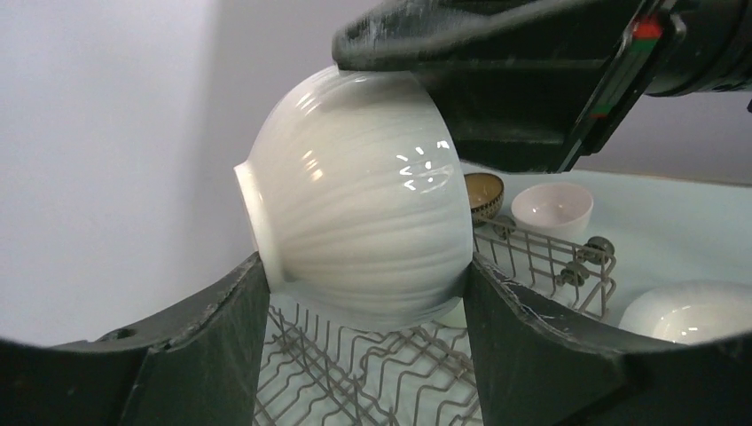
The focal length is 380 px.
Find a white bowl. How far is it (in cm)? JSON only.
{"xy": [351, 177], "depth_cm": 11.7}
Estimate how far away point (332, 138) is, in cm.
12.1
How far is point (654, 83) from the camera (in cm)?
14.7
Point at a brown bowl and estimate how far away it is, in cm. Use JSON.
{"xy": [484, 184], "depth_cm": 66.7}
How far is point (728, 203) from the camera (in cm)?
51.8
